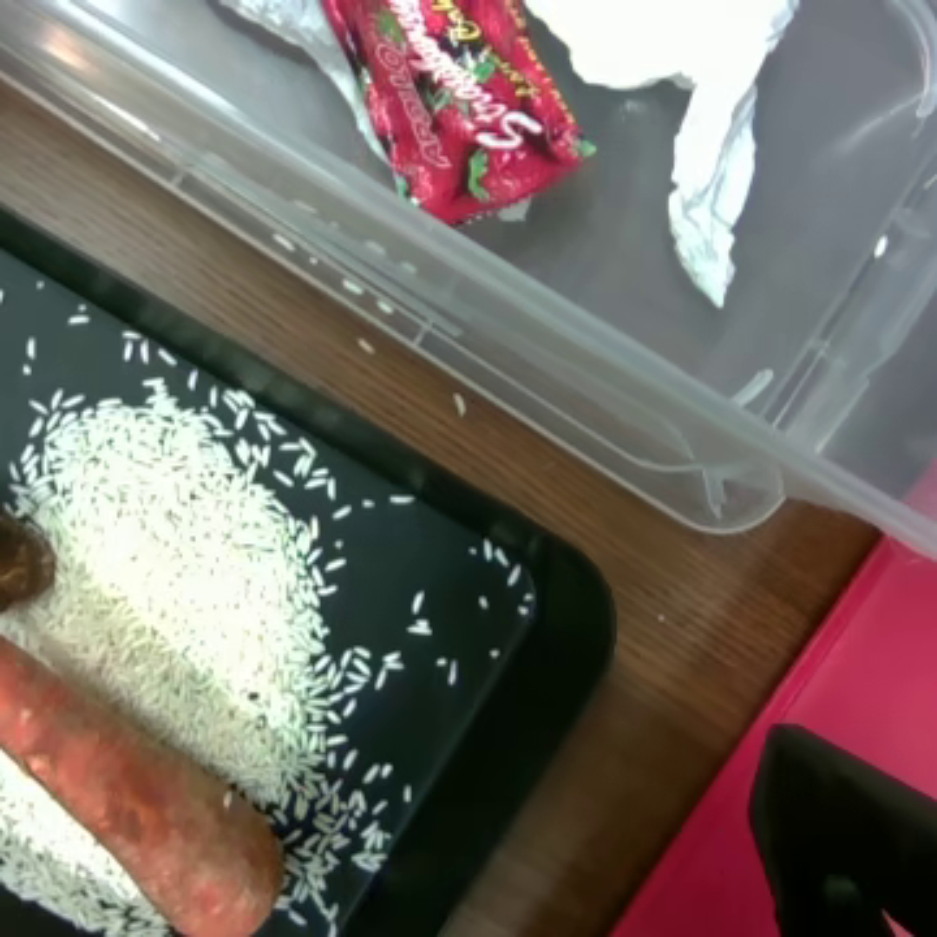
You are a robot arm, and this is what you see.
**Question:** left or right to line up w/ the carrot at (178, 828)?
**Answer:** Left.

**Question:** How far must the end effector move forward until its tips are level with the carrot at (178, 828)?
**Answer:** 3.4 inches.

